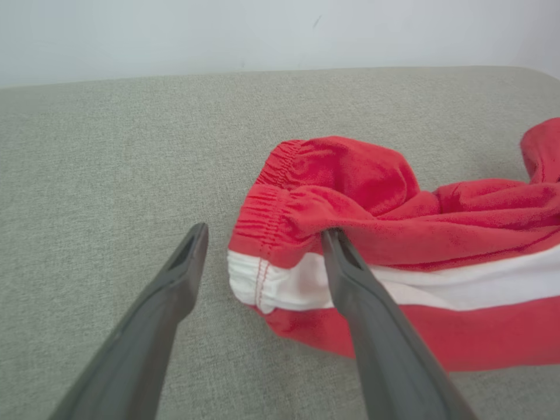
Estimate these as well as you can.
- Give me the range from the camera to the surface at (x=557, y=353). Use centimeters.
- Approximately 12.2 centimeters.
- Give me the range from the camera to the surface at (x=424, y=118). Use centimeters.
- Approximately 29.4 centimeters.
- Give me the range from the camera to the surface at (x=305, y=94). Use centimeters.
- Approximately 29.1 centimeters.
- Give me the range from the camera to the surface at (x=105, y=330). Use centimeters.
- Approximately 13.7 centimeters.
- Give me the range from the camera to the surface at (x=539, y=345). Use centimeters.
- Approximately 12.0 centimeters.
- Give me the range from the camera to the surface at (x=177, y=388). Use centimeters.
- Approximately 13.1 centimeters.
